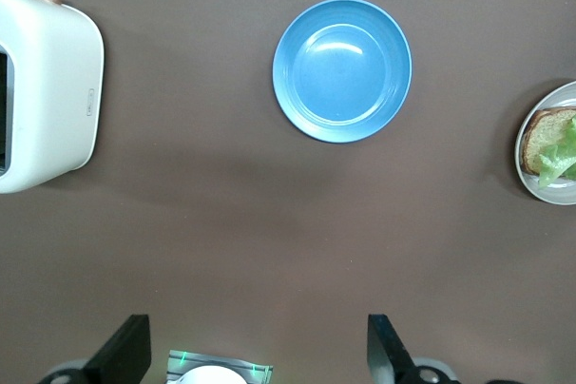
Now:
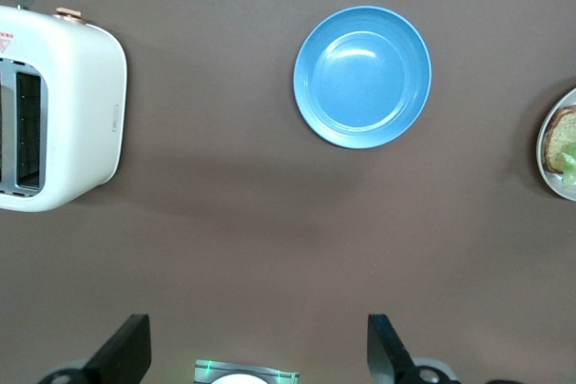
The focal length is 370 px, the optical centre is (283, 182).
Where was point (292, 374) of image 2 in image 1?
[266, 368]
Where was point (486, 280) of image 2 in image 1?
[461, 279]
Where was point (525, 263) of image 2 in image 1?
[500, 264]
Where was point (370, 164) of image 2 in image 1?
[348, 159]
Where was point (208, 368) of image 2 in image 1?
[182, 359]
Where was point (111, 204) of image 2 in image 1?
[86, 190]
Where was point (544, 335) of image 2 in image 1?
[516, 335]
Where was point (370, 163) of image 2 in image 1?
[349, 157]
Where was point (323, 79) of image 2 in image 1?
[303, 71]
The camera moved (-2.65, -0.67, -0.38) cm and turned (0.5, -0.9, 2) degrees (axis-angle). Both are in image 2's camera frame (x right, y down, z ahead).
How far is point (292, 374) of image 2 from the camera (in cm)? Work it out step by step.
Match in image 1: (266, 368)
Lens distortion: small
Without the rotation = (266, 368) rotated by (-0.5, 0.9, -2) degrees = (278, 372)
Shift in x = 278 − 292 = -14 px
Pixels from centre = 278 − 283 = -5 px
Depth = (focal length × move right − pixels from centre × move ahead) / shift = (370 × (-2.65) − (-5) × (-0.38)) / (-14) = (-980.5 − 1.9) / (-14) = -982.4 / (-14) = 70.2 cm
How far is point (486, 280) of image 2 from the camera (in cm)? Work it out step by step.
Match in image 1: (461, 279)
Lens distortion: small
Without the rotation = (461, 279) rotated by (-0.5, 0.9, -2) degrees = (472, 277)
Shift in x = 472 − 486 = -14 px
Pixels from centre = 472 − 283 = 189 px
Depth = (focal length × move right − pixels from centre × move ahead) / shift = (370 × (-2.65) − 189 × (-0.38)) / (-14) = (-980.5 − (-71.82)) / (-14) = -908.68 / (-14) = 64.9 cm
